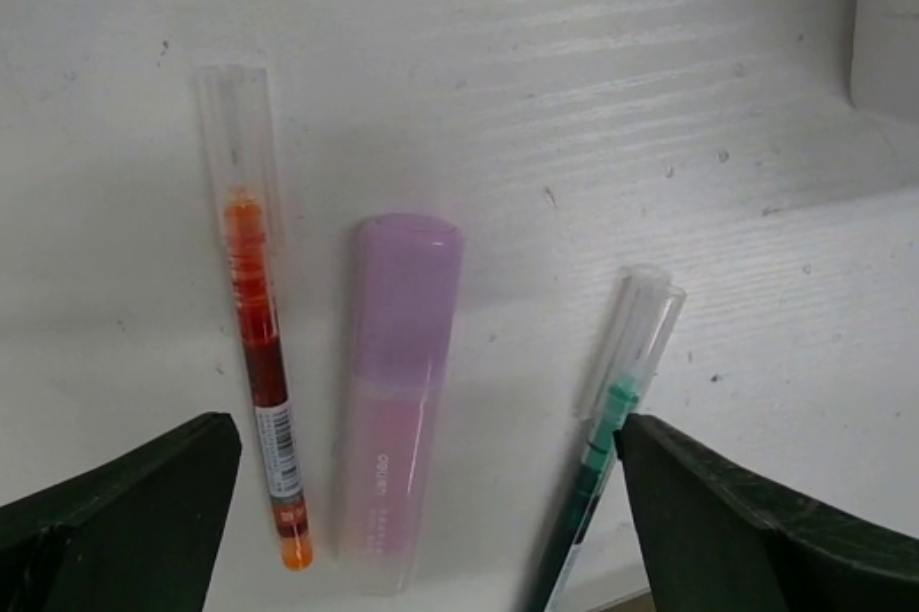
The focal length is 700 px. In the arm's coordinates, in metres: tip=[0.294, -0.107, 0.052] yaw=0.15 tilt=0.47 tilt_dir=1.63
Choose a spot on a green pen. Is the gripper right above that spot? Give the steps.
Green pen: at (646, 316)
Going straight down, the gripper lands at: (426, 353)
Offset right in the picture: about 0.059 m
Offset up in the picture: about 0.008 m
Picture right, in the arm's axes = (cos(yaw), sin(yaw)) = (cos(0.15), sin(0.15)) = (0.989, 0.149)
Picture up, in the arm's axes = (-sin(yaw), cos(yaw)) = (-0.149, 0.989)
Move = offset right * picture right + offset up * picture up = 0.059 * (0.989, 0.149) + 0.008 * (-0.149, 0.989) = (0.057, 0.017) m
Target = tip + move = (0.294, -0.107) + (0.057, 0.017) = (0.351, -0.090) m
Distance to move = sqrt(0.057^2 + 0.017^2) = 0.059 m
Lined up (within 0.02 m)? 0.059 >= 0.02, so no
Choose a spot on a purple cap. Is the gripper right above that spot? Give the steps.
Purple cap: at (408, 252)
Going straight down, the gripper lands at: (426, 353)
Offset right in the picture: about -0.003 m
Offset up in the picture: about 0.029 m
Picture right, in the arm's axes = (cos(yaw), sin(yaw)) = (cos(0.15), sin(0.15)) = (0.989, 0.149)
Picture up, in the arm's axes = (-sin(yaw), cos(yaw)) = (-0.149, 0.989)
Move = offset right * picture right + offset up * picture up = -0.003 * (0.989, 0.149) + 0.029 * (-0.149, 0.989) = (-0.007, 0.028) m
Target = tip + move = (0.294, -0.107) + (-0.007, 0.028) = (0.287, -0.079) m
Distance to move = sqrt((-0.007)^2 + 0.028^2) = 0.029 m
Lined up (within 0.02 m)? 0.029 >= 0.02, so no
